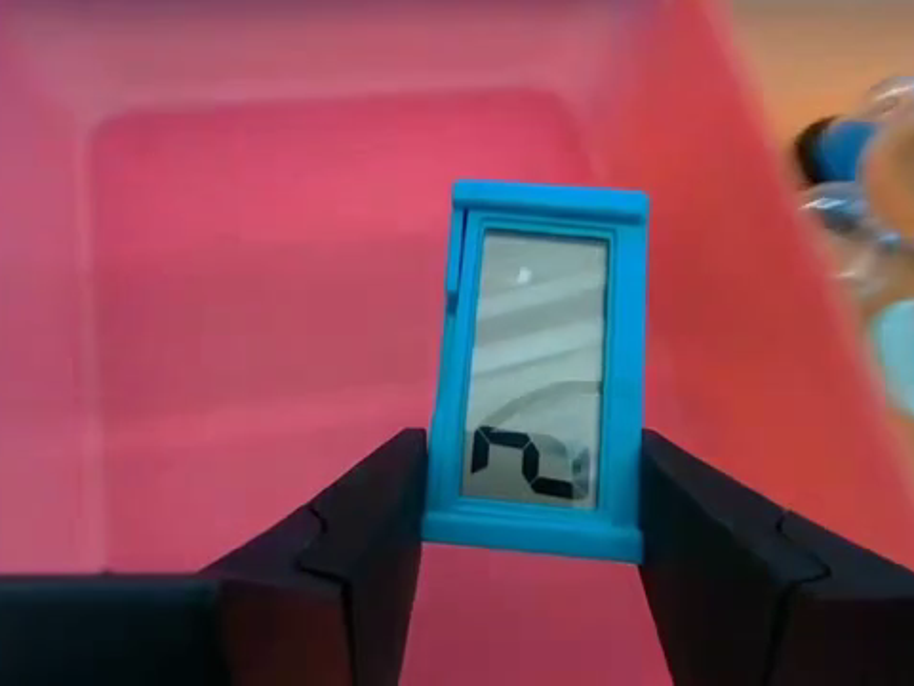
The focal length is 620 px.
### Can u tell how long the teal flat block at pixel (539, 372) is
roughly 0.059 m

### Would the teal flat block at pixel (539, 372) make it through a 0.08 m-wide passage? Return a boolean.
true

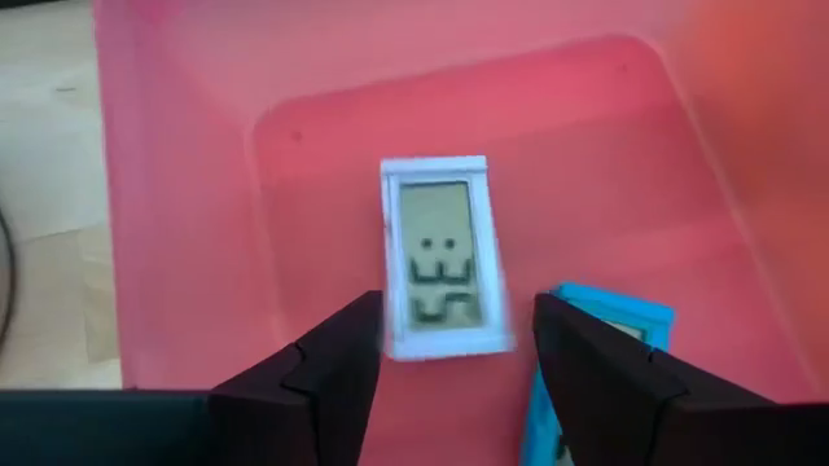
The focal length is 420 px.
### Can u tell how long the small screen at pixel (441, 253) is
roughly 0.044 m

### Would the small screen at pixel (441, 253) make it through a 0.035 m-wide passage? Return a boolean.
true

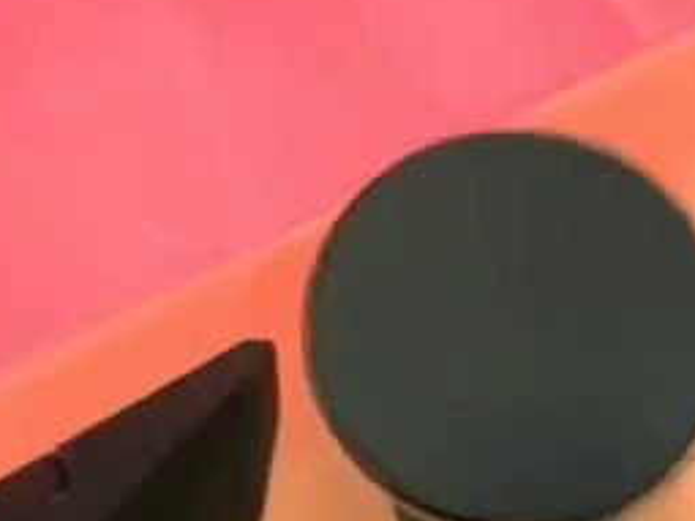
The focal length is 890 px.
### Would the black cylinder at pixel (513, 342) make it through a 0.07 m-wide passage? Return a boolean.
true

